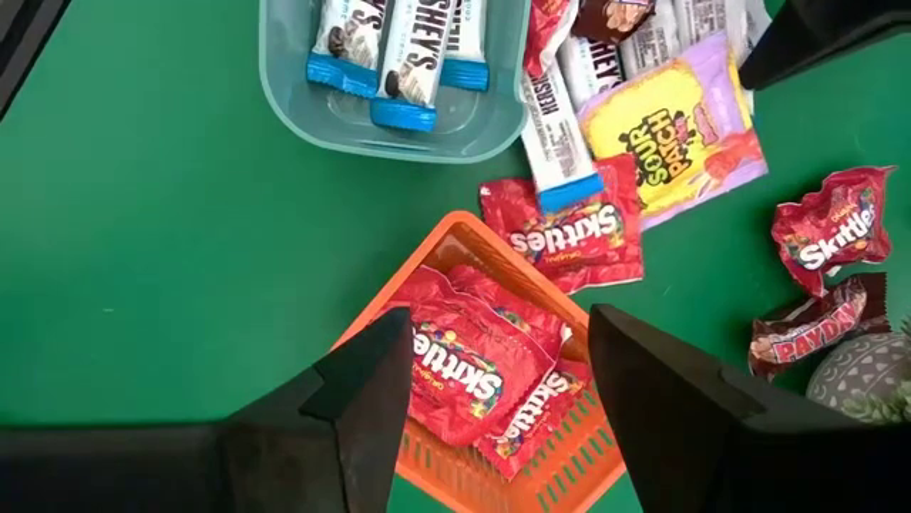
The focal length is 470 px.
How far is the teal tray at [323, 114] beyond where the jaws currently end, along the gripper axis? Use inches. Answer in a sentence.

Ignoring sideways offset, the teal tray at [323, 114] is ahead of the fingertips along the gripper's pointing direction by 5.0 in.

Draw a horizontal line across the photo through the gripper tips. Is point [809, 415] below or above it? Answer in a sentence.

In the photo, point [809, 415] is below the gripper tips.

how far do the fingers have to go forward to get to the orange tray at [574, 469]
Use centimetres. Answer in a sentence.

The gripper's remaining advance to be level with the orange tray at [574, 469] is 9.4 cm.

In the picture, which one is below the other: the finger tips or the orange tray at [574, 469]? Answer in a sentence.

In the picture, the orange tray at [574, 469] is below the finger tips.

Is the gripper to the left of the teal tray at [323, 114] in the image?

No.

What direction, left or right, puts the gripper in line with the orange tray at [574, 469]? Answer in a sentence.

Relative to the gripper, the orange tray at [574, 469] is on the right.

